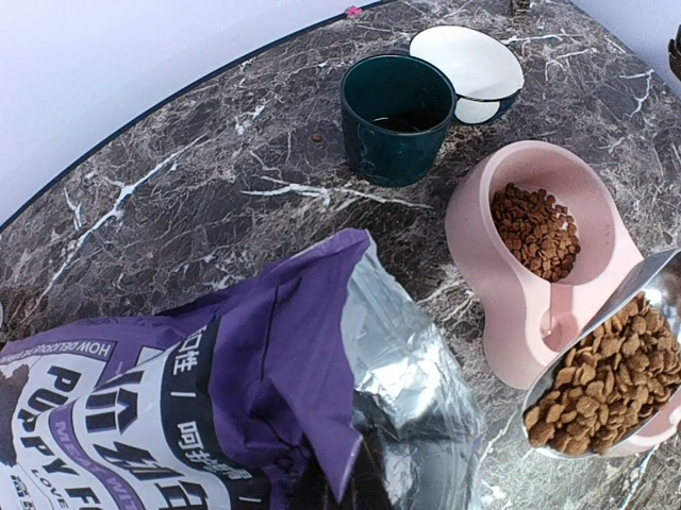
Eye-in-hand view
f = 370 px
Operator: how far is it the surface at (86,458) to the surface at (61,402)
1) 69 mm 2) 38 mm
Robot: 2) 38 mm
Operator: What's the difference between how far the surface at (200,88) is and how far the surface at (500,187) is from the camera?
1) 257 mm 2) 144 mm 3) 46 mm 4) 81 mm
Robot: 4) 81 mm
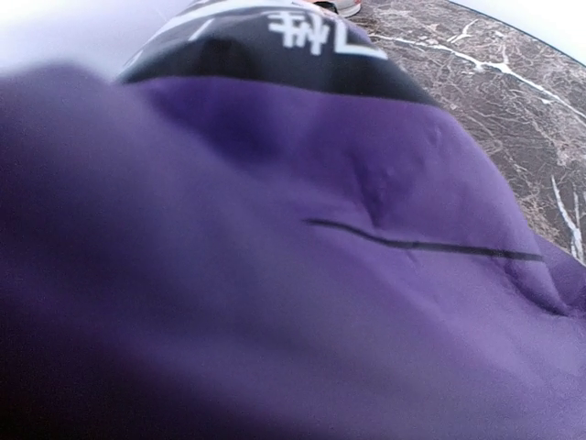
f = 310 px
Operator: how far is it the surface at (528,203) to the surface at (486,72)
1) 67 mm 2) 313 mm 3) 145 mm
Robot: 3) 145 mm
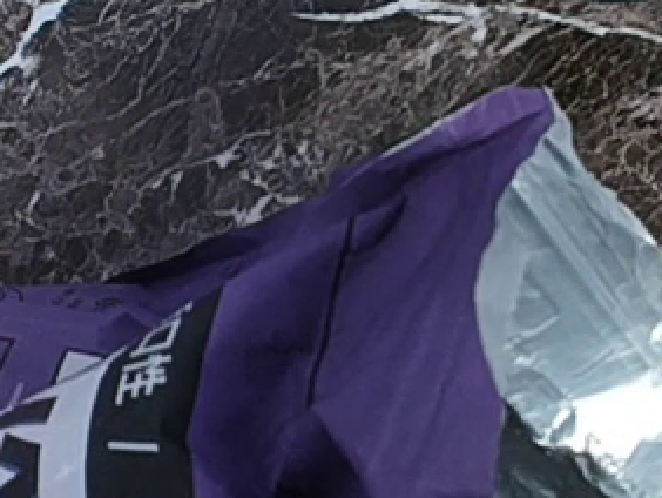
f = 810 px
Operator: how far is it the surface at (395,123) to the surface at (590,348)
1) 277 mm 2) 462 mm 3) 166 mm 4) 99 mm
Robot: 3) 166 mm
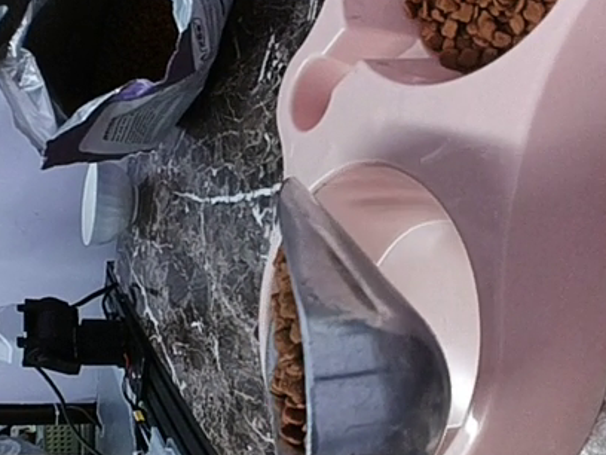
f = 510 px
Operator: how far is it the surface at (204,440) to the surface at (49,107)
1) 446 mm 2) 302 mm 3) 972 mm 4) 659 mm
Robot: 2) 302 mm
